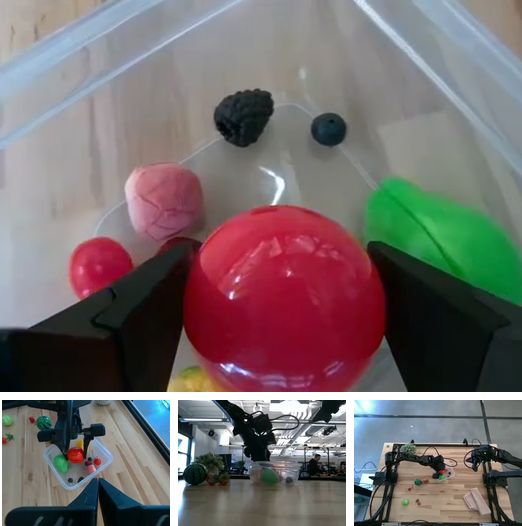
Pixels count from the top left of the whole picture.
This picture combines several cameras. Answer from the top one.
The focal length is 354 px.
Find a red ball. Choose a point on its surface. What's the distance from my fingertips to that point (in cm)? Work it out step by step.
Where the fingertips would meet: pixel (286, 261), depth ≈ 11.0 cm
Red ball: pixel (283, 299), depth ≈ 7.7 cm
Ahead = object depth - fingertip depth = 7.7 - 11.0 = -3.3 cm
Right of the fingertips ≈ -0.4 cm
Down from the fingertips ≈ 0.3 cm
Straight-line distance = sqrt(ahead^2 + right^2 + down^2) = sqrt((-3.3)^2 + (-0.4)^2 + 0.3^2) = 3.3 cm
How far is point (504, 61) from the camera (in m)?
0.172
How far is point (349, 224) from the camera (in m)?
0.155
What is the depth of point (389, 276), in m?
0.091
